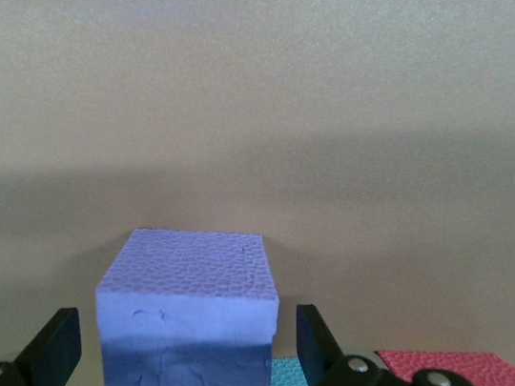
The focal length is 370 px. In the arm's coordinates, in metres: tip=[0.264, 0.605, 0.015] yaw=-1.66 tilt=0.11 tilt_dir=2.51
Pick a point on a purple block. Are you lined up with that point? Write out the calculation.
Purple block: pixel (185, 282)
Where the gripper would land: (189, 312)
Error right in the picture ~ 0.002 m
Error up in the picture ~ 0.030 m
Picture right, in the arm's axes = (cos(yaw), sin(yaw)) = (cos(-1.66), sin(-1.66)) = (-0.089, -0.996)
Picture up, in the arm's axes = (-sin(yaw), cos(yaw)) = (0.996, -0.089)
Move = error right * picture right + error up * picture up = 0.002 * (-0.089, -0.996) + 0.030 * (0.996, -0.089) = (0.030, -0.005) m
Target = tip + move = (0.264, 0.605) + (0.030, -0.005) = (0.294, 0.600) m
Distance to move = sqrt(0.030**2 + (-0.005)**2) = 0.030 m
Lined up (within 0.02 m)? 0.030 >= 0.02, so no
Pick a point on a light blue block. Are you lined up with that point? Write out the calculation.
Light blue block: pixel (288, 382)
Where the gripper would land: (189, 312)
Error right in the picture ~ 0.045 m
Error up in the picture ~ -0.036 m
Picture right, in the arm's axes = (cos(yaw), sin(yaw)) = (cos(-1.66), sin(-1.66)) = (-0.089, -0.996)
Picture up, in the arm's axes = (-sin(yaw), cos(yaw)) = (0.996, -0.089)
Move = error right * picture right + error up * picture up = 0.045 * (-0.089, -0.996) + (-0.036) * (0.996, -0.089) = (-0.040, -0.042) m
Target = tip + move = (0.264, 0.605) + (-0.040, -0.042) = (0.224, 0.563) m
Distance to move = sqrt((-0.040)**2 + (-0.042)**2) = 0.058 m
Lined up (within 0.02 m)? 0.058 >= 0.02, so no
